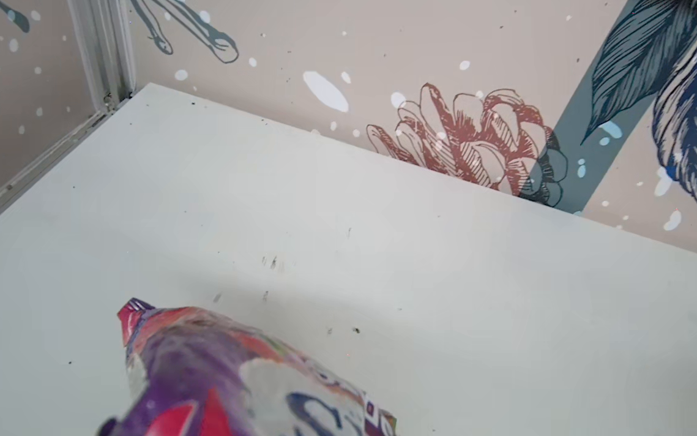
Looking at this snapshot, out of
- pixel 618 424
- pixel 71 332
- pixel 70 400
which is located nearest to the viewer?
pixel 70 400

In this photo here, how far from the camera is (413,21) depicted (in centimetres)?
47.2

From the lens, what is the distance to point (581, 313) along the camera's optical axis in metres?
0.421

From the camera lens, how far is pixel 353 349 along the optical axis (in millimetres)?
340

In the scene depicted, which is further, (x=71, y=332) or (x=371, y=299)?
(x=371, y=299)

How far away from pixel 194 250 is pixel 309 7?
0.283m

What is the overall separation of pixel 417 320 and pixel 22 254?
0.338 metres

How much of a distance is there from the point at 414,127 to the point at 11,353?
0.453 metres

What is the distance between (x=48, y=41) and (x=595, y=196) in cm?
67.2

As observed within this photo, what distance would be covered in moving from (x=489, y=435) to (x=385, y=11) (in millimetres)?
407

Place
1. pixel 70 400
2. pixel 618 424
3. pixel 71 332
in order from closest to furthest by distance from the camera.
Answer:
pixel 70 400, pixel 71 332, pixel 618 424

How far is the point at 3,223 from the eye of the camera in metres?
0.357

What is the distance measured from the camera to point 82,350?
0.295 m

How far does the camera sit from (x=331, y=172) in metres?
0.499

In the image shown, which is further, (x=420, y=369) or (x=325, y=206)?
(x=325, y=206)

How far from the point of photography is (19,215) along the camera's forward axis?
36.6 centimetres

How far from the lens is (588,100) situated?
48.3 cm

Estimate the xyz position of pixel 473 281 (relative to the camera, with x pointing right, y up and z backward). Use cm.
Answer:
(13.1, -6.3, -42.4)

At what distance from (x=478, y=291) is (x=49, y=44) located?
521 millimetres

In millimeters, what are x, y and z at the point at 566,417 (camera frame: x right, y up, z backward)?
(185, -159, -335)

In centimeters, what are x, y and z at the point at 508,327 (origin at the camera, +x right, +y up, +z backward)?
(15.5, -10.0, -39.0)

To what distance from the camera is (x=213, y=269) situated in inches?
14.49

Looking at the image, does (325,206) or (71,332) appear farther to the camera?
(325,206)
